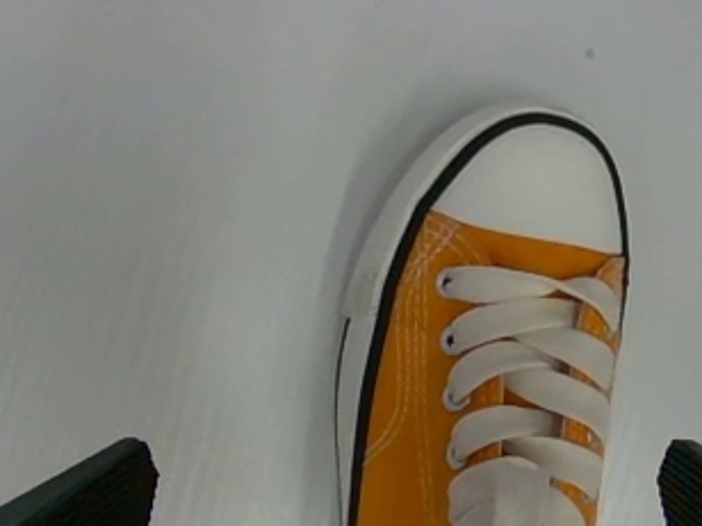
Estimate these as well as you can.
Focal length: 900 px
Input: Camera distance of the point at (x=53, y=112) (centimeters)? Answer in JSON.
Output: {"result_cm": 29.2}
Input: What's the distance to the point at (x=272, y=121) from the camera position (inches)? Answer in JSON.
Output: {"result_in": 11.9}
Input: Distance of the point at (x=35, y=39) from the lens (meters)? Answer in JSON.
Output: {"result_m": 0.294}
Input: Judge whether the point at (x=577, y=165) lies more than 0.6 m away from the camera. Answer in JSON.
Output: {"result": false}
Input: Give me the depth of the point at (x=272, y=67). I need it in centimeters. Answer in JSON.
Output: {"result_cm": 30.4}
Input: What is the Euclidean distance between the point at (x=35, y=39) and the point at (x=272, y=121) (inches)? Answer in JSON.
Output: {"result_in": 3.0}
